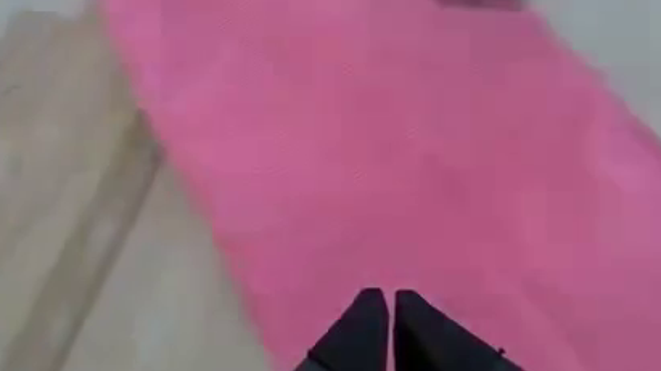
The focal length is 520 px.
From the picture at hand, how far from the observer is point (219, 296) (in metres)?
0.166

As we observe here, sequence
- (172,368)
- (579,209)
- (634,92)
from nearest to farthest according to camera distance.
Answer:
(172,368)
(579,209)
(634,92)

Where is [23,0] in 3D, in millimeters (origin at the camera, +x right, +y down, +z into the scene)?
(-129, -77, 227)

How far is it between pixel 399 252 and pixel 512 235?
3.9cm

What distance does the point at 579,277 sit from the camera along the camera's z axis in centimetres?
16.4

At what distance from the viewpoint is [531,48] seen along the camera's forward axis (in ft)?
0.691

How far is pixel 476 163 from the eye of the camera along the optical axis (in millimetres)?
185

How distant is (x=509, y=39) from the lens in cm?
21.3

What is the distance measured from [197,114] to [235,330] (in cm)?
8.3

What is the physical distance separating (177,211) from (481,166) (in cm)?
10.7

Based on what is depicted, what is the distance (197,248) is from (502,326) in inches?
4.01

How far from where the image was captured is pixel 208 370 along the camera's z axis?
15.5 cm

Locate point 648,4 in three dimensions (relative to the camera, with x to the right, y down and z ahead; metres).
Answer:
(0.137, -0.078, 0.225)

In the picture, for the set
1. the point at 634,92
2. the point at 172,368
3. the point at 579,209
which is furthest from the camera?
the point at 634,92

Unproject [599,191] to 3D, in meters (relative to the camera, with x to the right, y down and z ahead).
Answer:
(0.094, 0.002, 0.179)

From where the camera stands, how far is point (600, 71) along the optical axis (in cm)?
20.7

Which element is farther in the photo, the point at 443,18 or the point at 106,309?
the point at 443,18

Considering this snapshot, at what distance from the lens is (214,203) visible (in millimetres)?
181

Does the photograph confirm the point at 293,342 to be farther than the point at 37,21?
No

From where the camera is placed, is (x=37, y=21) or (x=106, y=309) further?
(x=37, y=21)

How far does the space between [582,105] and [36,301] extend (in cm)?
20.4

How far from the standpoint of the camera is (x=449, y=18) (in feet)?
0.713

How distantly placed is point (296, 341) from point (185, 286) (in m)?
0.041
